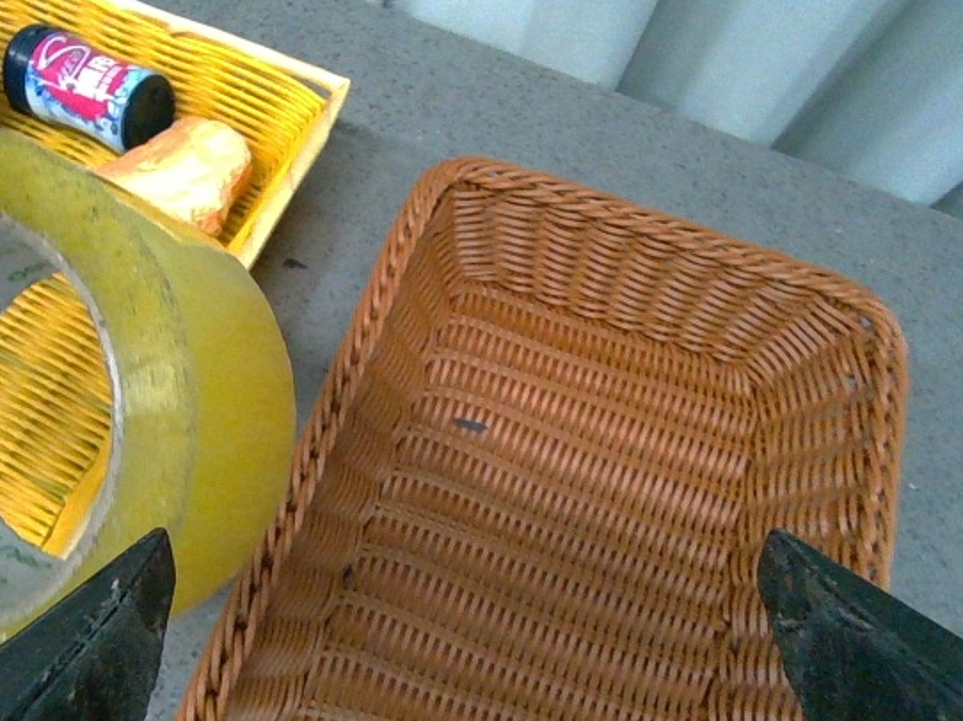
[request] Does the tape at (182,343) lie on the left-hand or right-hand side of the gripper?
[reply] Left
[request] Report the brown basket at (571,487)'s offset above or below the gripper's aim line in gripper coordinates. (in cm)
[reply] Down: 14.1 centimetres
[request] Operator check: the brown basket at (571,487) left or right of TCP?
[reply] Right
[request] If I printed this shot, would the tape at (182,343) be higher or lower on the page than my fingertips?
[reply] Higher
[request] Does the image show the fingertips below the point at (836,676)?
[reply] No
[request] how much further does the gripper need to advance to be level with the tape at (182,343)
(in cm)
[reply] About 3.3 centimetres
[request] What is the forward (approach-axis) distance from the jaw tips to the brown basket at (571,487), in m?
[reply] About 0.195 metres
